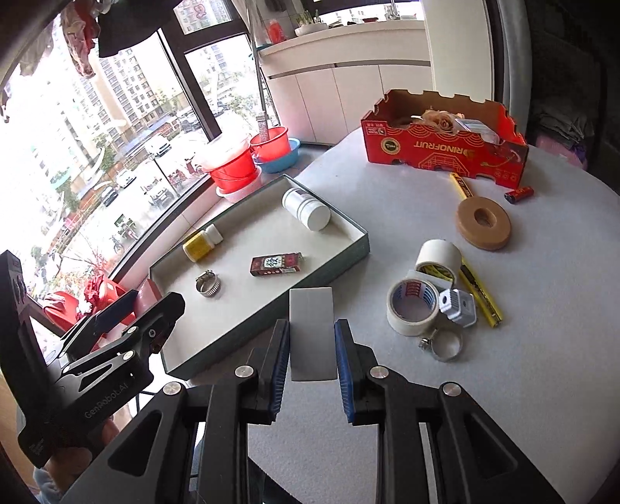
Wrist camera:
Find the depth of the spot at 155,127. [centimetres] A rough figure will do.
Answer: The camera is 109 cm from the spot at 155,127.
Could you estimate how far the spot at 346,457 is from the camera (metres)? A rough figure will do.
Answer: Somewhere near 0.16 m.
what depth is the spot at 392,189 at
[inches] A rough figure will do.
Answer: Approximately 14 in.
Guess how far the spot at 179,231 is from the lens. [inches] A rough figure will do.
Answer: Depth: 56 in.
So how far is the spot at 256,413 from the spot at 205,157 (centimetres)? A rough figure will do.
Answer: Approximately 139 cm.
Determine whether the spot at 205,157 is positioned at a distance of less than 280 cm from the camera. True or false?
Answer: True.
